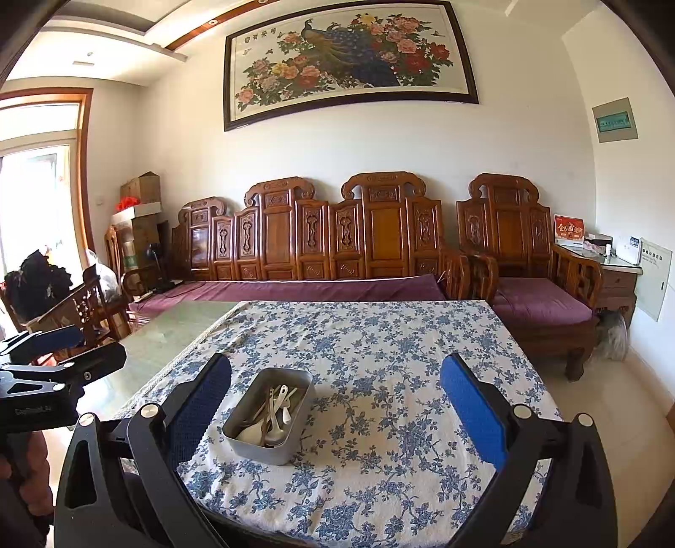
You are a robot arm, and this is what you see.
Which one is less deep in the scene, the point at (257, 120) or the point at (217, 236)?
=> The point at (257, 120)
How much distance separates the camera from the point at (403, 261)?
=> 1.53 metres
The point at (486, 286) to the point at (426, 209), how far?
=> 0.66 metres
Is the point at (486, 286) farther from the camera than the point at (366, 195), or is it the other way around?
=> The point at (366, 195)
